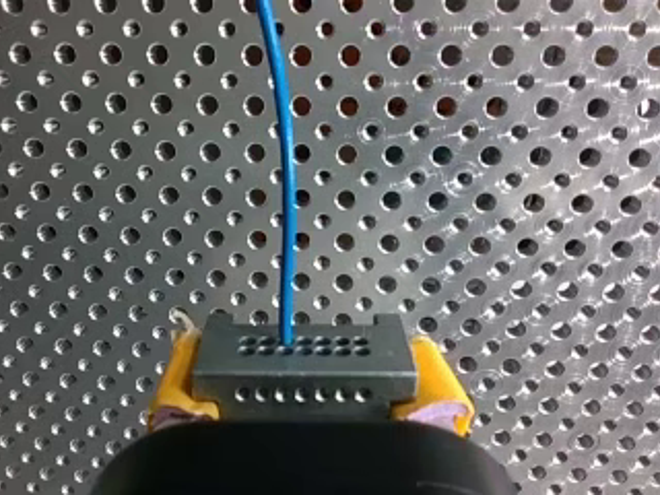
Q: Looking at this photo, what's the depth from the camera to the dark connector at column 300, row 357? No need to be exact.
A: I'd say 0.11 metres.
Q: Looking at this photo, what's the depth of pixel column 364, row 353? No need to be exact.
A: I'd say 0.12 metres.
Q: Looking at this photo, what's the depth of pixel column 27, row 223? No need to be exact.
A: I'd say 0.29 metres.
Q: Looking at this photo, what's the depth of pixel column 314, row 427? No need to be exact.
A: I'd say 0.08 metres.
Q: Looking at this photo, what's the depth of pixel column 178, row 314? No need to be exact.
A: I'd say 0.30 metres.
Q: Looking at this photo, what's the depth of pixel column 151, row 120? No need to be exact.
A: I'd say 0.27 metres.
